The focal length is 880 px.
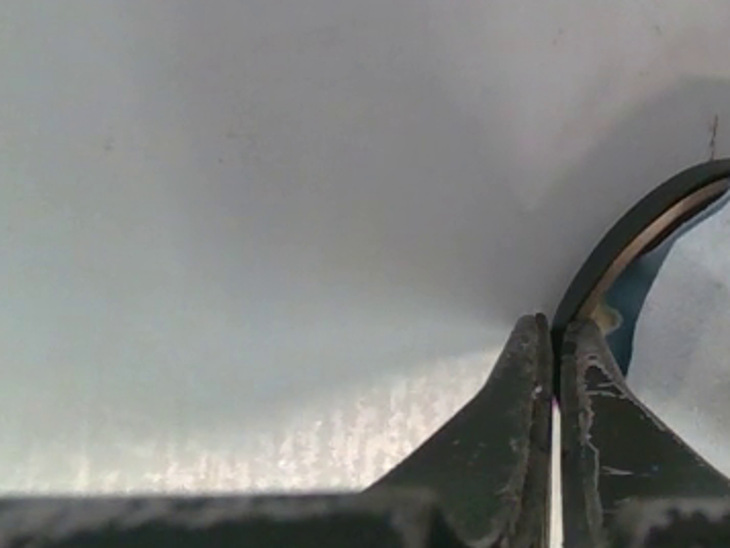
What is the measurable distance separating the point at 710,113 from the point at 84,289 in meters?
0.104

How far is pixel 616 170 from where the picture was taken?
0.147 m

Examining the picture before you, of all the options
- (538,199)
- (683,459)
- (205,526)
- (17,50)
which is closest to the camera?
(205,526)

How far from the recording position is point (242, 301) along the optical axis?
0.142 meters

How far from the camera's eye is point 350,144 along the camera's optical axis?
0.137 meters

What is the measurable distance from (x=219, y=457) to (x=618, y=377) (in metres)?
0.068

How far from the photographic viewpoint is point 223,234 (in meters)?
0.138

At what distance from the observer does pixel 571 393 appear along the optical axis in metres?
0.107

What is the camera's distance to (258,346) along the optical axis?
0.476 ft

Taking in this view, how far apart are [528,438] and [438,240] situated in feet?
0.187

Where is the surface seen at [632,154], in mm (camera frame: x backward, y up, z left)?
(-146, 21, -46)

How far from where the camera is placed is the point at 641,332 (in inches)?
6.25

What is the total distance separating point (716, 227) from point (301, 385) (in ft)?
0.247

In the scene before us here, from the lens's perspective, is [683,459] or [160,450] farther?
[160,450]

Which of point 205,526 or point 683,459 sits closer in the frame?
point 205,526

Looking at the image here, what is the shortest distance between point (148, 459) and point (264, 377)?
0.021 meters

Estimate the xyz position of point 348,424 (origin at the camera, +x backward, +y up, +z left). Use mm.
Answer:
(-153, -25, 2)

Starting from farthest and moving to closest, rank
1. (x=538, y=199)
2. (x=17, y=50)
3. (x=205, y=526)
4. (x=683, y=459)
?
(x=538, y=199) → (x=17, y=50) → (x=683, y=459) → (x=205, y=526)

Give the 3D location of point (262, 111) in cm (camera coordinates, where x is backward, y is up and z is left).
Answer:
(-13.3, 2.4, 1.4)

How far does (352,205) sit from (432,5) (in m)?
0.033

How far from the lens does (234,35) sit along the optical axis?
0.423 ft

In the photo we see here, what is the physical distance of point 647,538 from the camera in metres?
0.033

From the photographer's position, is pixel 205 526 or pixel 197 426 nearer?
pixel 205 526
